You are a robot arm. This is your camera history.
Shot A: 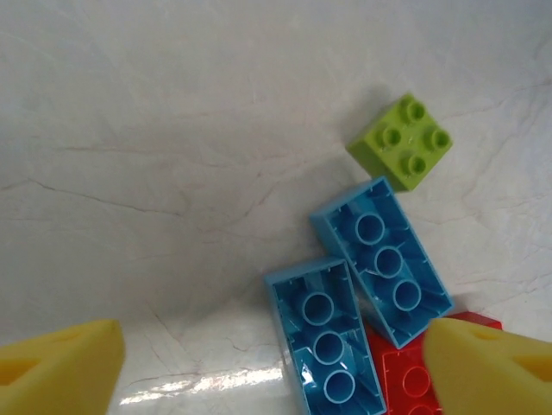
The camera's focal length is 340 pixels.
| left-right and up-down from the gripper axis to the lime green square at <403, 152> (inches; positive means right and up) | 2.2, 1.2 |
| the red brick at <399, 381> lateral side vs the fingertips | right |
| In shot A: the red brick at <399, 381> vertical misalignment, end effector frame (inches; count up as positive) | -2.0 |
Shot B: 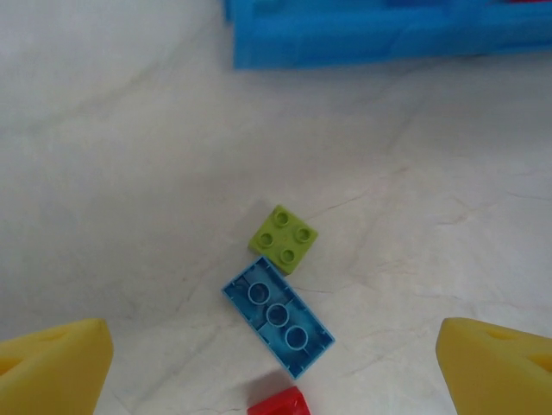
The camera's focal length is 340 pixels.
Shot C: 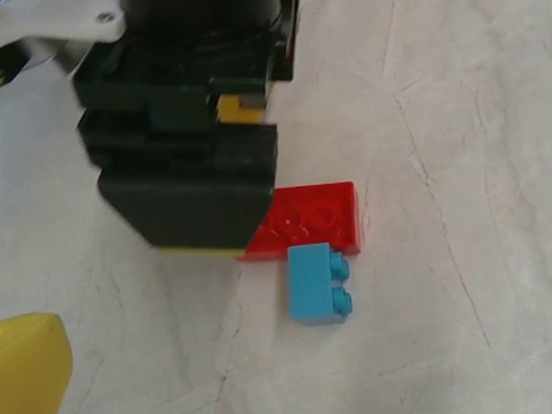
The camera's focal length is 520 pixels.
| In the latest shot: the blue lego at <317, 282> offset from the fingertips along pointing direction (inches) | 4.4 |
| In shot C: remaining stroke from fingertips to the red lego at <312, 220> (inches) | 5.6 |
